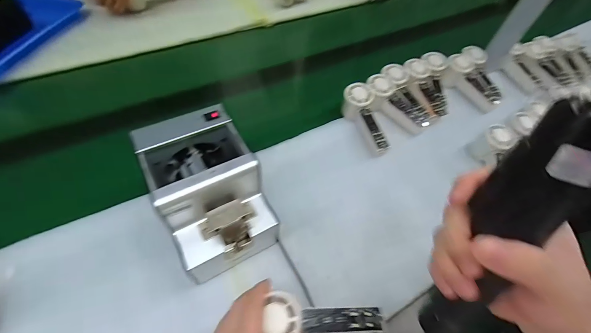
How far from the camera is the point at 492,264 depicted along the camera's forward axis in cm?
15.8

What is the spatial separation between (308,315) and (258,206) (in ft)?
0.477

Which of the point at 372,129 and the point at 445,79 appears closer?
the point at 372,129

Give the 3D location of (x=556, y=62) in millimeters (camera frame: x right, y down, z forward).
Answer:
(692, -276, 733)

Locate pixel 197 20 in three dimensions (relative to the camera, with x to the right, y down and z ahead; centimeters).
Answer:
(-31.2, -46.5, 88.0)

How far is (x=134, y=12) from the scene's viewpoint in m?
0.771

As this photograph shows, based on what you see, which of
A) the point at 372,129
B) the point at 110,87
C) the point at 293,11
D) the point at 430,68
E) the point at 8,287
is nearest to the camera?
the point at 8,287

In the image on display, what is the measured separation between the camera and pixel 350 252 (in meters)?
0.450

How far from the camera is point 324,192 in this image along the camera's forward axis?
498mm

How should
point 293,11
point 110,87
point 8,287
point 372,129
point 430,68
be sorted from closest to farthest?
point 8,287 → point 372,129 → point 430,68 → point 110,87 → point 293,11

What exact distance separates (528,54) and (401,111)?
42.7 centimetres

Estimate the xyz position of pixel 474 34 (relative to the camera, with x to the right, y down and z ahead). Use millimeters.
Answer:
(641, -472, 988)

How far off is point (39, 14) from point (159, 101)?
32.8 cm

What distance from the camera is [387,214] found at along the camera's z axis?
0.456 metres

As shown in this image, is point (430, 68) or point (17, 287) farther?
point (430, 68)

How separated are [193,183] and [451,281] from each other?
26.7cm

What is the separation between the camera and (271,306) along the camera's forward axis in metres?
0.298

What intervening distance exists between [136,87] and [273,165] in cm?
55.1

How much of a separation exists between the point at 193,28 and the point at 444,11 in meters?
0.967

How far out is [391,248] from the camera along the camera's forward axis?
0.434 m

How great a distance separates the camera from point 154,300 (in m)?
0.378

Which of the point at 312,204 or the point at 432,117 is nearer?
the point at 312,204

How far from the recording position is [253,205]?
0.373 m
